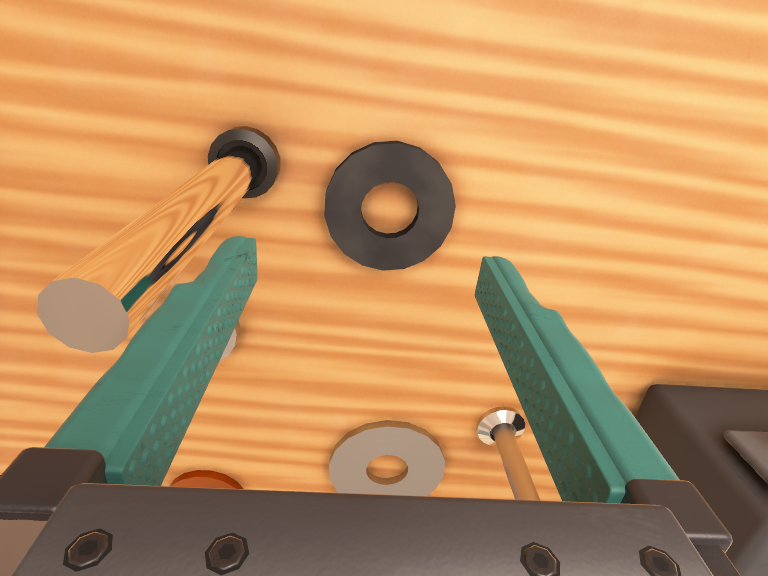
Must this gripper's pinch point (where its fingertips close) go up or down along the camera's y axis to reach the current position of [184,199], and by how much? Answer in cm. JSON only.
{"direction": "up", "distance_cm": 2.8}

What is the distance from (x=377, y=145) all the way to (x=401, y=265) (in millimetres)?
86

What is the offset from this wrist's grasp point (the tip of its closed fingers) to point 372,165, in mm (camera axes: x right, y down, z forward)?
(-2, -72, 129)

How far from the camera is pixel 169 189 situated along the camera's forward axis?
0.308 meters

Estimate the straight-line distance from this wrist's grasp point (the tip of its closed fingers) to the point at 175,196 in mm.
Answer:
87

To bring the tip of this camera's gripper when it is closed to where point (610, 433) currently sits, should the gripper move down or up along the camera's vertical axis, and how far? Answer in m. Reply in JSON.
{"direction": "down", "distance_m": 0.036}

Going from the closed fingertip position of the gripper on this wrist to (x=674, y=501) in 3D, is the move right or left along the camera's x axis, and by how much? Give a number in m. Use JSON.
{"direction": "right", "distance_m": 0.053}

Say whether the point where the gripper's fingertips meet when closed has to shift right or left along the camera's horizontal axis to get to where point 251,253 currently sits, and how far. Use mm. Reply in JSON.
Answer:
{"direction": "left", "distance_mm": 40}

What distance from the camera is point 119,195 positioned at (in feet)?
1.013

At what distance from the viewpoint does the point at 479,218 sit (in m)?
0.327

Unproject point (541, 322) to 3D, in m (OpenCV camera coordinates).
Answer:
(0.043, 0.010, 0.126)

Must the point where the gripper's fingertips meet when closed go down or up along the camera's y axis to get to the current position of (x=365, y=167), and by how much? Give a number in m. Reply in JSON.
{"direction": "up", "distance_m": 0.071}

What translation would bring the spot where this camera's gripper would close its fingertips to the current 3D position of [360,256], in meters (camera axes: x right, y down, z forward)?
(-0.011, -0.015, 0.158)

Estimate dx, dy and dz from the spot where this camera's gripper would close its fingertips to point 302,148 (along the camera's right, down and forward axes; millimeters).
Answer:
(-48, -84, 132)

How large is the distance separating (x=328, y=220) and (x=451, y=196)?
8.5cm

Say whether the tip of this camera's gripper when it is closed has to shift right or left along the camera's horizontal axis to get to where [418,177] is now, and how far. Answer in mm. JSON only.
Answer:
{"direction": "right", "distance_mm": 28}

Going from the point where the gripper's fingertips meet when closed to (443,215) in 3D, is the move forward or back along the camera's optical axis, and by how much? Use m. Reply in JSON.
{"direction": "forward", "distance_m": 0.147}

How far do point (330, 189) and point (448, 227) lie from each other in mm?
85

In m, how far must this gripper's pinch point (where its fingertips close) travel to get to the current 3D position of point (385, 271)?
0.176

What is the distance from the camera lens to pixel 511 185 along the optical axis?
0.317 m
